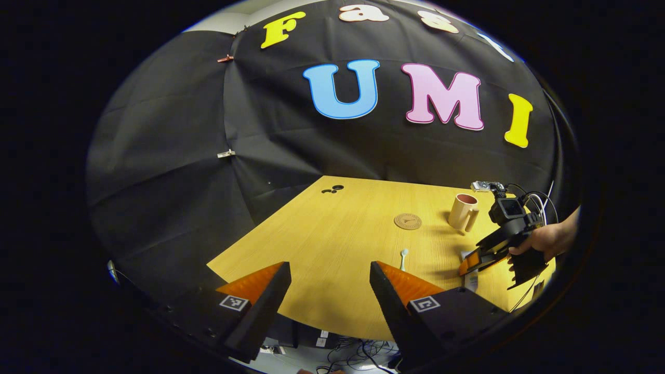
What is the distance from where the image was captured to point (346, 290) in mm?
275

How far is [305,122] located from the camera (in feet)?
2.379

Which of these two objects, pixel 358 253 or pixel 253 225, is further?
pixel 253 225

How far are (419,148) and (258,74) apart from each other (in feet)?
3.007

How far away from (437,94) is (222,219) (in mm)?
1150

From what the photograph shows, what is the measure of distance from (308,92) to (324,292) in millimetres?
813

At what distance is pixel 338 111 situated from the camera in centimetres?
64.2

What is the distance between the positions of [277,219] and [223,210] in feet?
1.215

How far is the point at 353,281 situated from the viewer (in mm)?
297

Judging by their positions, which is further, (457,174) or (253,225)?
(253,225)

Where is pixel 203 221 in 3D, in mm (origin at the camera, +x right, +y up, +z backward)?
(-601, -162, -594)

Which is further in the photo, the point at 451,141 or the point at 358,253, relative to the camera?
the point at 451,141

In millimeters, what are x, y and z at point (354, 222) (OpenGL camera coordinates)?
(70, -112, -508)

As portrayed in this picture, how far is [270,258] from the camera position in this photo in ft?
1.199

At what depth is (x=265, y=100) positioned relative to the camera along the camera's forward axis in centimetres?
68.3

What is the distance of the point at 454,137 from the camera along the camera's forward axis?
0.533 m

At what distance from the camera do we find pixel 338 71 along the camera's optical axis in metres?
0.538
